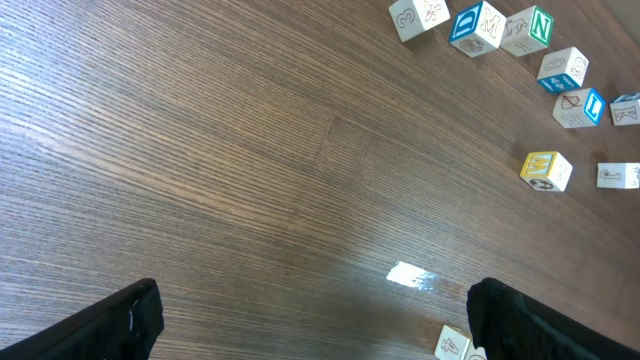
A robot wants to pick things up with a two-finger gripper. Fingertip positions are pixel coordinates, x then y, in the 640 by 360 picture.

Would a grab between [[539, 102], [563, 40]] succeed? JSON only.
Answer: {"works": true}

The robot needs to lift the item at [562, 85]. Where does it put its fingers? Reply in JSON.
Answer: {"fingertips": [[544, 100], [560, 45]]}

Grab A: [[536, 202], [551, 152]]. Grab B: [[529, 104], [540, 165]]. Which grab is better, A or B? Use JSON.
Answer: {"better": "A", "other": "finger_hits_object"}

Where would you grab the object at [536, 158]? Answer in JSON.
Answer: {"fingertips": [[529, 143], [540, 202]]}

